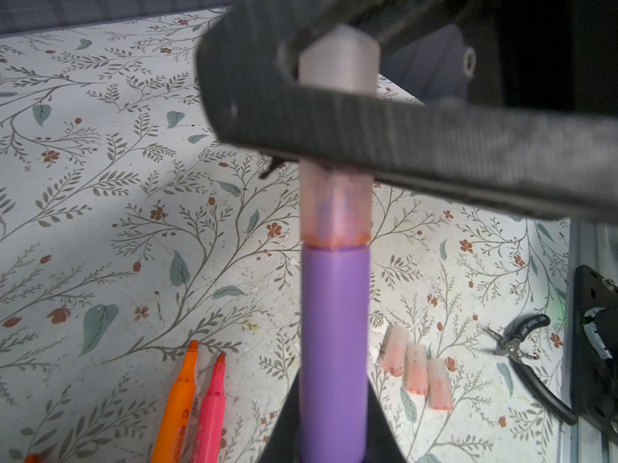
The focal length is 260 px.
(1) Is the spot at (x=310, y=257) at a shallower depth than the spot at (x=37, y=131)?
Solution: yes
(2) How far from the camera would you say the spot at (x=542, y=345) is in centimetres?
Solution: 25.9
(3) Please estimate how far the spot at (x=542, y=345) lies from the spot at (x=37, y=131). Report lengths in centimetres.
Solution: 55.3
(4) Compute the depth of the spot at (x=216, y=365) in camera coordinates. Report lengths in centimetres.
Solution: 19.0
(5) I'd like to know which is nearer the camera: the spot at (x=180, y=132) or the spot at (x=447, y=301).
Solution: spot at (x=447, y=301)
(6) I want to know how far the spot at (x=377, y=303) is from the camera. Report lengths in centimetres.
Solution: 25.0
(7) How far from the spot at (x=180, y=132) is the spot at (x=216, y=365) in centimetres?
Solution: 24.7
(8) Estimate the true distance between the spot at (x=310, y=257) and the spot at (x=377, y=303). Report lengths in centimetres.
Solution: 21.2
